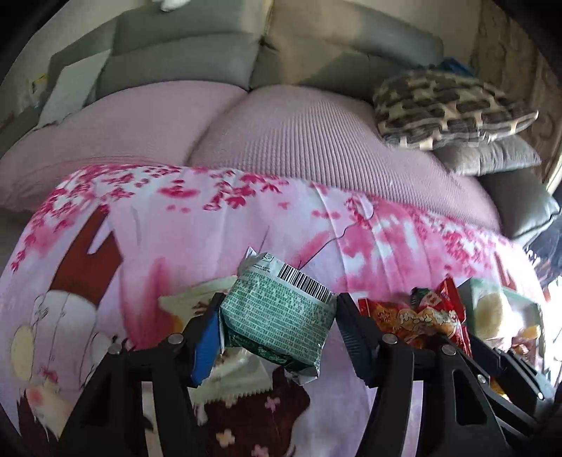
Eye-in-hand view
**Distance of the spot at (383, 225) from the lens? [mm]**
231 mm

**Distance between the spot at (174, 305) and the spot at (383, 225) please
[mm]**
227 mm

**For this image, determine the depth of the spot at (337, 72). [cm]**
55.2 cm

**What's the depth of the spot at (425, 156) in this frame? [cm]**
35.2 cm

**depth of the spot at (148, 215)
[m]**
0.190 m

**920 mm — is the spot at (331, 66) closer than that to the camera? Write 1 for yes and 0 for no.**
1

